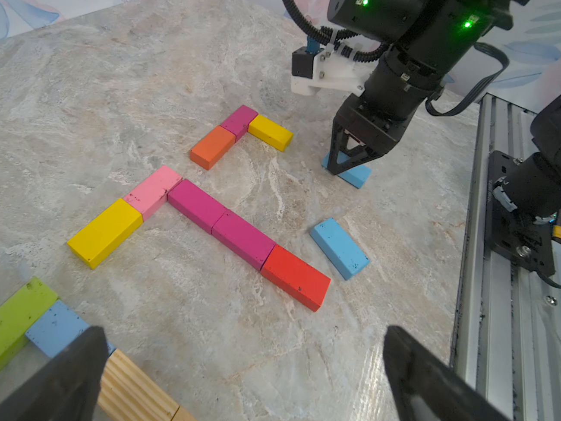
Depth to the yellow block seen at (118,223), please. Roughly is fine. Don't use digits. Twenty-eight centimetres.
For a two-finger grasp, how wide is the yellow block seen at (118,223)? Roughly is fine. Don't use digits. Three centimetres.
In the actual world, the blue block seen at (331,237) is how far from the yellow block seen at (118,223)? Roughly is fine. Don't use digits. Twenty-one centimetres.
